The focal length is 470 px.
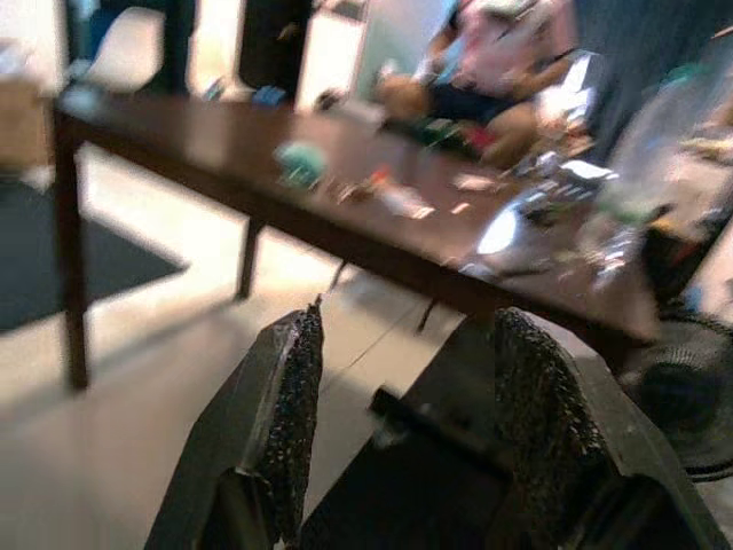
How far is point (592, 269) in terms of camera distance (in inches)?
25.32

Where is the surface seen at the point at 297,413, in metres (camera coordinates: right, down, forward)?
(-0.012, 0.025, 0.082)

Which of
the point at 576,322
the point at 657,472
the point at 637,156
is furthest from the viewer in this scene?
the point at 637,156

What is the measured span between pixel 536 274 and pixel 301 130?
0.664m

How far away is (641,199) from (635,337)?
24.1 cm

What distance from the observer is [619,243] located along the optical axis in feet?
2.203

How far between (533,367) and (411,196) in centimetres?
70.0

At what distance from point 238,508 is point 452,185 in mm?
892

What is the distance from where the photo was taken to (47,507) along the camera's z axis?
2.729 ft

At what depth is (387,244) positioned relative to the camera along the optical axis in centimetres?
58.6

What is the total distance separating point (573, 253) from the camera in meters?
0.689

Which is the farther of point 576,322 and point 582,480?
point 576,322

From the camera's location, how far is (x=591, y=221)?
717 millimetres

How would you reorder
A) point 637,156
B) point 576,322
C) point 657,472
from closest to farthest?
point 657,472 → point 576,322 → point 637,156

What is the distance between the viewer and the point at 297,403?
0.083 meters

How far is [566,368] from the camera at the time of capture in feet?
0.264

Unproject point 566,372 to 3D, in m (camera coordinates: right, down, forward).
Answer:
(0.034, 0.018, 0.080)

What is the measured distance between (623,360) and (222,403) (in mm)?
525

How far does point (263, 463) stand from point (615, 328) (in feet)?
1.683

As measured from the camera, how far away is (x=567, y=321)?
1.681 feet

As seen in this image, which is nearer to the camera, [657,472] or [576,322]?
[657,472]

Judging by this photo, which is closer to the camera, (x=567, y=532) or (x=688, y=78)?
(x=567, y=532)

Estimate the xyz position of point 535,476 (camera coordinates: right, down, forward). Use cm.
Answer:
(3.1, 3.8, 8.5)
